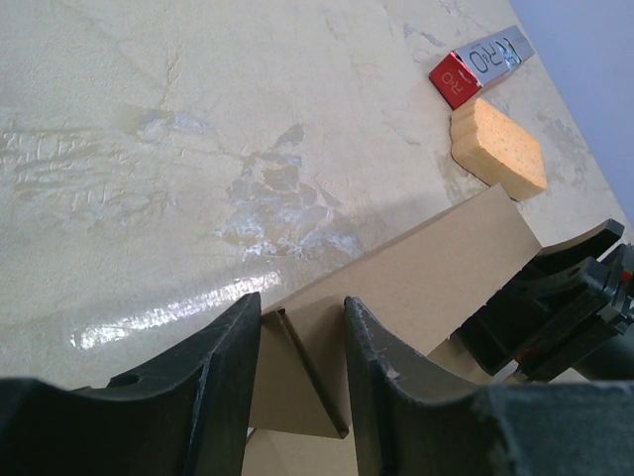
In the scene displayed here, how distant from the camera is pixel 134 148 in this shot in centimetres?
22.2

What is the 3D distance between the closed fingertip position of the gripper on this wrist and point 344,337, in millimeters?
20

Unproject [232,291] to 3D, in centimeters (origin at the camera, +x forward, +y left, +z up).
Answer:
(22.4, 5.3, -2.9)

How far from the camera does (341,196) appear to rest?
0.293m

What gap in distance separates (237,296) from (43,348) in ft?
0.308

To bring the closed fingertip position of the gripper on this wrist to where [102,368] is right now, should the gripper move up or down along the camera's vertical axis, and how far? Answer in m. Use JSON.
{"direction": "down", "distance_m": 0.035}

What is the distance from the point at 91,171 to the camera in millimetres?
206

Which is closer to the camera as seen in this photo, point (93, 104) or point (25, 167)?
point (25, 167)

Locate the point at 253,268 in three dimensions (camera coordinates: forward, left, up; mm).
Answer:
(235, 43, -16)

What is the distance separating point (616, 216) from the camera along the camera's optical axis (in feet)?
1.848

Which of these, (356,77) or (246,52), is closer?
(246,52)

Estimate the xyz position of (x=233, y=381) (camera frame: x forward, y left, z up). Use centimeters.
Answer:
(9.9, 2.3, -3.6)

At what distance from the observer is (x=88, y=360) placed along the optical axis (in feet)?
0.580

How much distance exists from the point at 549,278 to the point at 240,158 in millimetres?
208

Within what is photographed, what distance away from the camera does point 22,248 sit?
0.585ft

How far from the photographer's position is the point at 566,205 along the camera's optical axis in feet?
1.594

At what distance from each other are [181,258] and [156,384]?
6.08 inches

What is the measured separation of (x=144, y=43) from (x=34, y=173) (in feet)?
0.377

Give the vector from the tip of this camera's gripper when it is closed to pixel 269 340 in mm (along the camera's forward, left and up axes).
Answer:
(4, 13, -15)

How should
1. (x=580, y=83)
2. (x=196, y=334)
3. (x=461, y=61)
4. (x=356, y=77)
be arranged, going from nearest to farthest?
1. (x=196, y=334)
2. (x=356, y=77)
3. (x=461, y=61)
4. (x=580, y=83)

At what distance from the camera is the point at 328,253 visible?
0.269 metres

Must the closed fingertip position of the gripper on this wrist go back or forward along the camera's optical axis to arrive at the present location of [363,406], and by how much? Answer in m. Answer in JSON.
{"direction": "back", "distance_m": 0.060}

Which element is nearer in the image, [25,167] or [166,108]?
[25,167]

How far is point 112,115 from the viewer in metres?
0.222

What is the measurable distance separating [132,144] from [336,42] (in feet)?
0.729

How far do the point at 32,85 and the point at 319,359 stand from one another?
21.0 centimetres

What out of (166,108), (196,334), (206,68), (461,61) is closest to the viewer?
(196,334)
